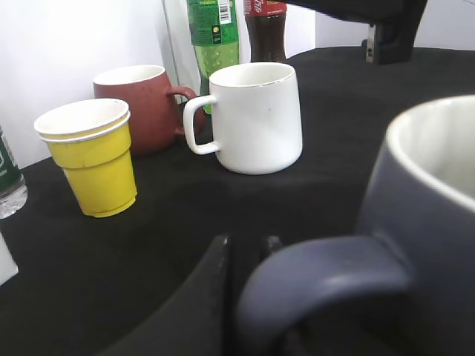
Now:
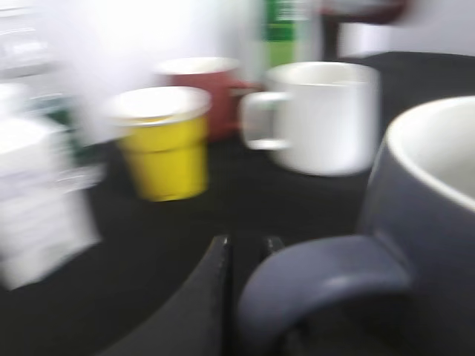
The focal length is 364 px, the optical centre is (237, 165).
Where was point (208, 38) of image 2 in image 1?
[137, 45]
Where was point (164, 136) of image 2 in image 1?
[91, 150]
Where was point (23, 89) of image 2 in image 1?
out of view
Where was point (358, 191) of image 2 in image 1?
[297, 185]
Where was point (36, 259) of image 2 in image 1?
out of view
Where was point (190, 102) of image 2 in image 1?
[119, 112]
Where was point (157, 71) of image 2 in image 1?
[85, 83]
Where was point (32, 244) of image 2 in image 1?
out of view
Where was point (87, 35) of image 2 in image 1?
out of view
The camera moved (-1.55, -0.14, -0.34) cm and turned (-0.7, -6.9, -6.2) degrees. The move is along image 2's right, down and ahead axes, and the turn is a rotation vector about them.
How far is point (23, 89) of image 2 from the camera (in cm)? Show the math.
Same point in image 1: out of view, so can't triangulate
Depth by eye ≈ 36.5 cm
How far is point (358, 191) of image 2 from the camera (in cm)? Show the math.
Same point in image 1: (297, 185)
Lens distortion: small
Corrected for the turn = (297, 185) rotated by (0.7, 6.9, 6.2) degrees = (341, 190)
Disparity in x = 341 - 358 = -17 px
Pixels from centre = 341 - 237 = 104 px
Depth = (focal length * move right - pixels from centre * move ahead) / disparity = (364 * (-1.55) - 104 * (-0.34)) / (-17) = (-564.2 - (-35.36)) / (-17) = -528.84 / (-17) = 31.1 cm
